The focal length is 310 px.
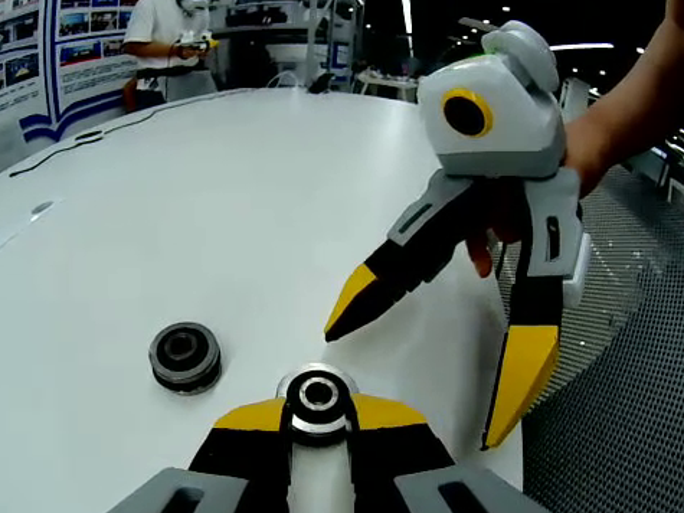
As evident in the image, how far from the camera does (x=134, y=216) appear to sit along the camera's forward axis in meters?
0.286

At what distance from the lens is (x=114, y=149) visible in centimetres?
50.8

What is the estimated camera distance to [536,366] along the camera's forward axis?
9.2cm

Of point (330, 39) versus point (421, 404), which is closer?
point (421, 404)

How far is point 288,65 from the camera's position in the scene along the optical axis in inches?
89.96

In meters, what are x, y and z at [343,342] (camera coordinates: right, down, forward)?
(0.001, 0.055, 0.190)

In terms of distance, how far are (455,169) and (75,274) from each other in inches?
12.46

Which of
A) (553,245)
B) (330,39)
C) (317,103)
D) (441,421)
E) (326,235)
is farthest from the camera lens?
(330,39)

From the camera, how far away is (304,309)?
210 millimetres

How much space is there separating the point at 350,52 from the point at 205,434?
3.766 m

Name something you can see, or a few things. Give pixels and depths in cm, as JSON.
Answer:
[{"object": "person", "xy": [176, 25], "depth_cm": 98.5}]

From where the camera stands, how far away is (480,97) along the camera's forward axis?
11.7 centimetres

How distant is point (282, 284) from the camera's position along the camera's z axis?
0.748 ft

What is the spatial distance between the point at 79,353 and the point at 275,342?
0.462 feet

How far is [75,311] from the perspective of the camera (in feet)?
0.548

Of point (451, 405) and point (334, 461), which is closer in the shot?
point (334, 461)

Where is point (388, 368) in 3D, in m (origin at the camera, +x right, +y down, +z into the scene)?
(0.029, 0.068, 0.177)

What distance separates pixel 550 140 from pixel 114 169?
1.908ft
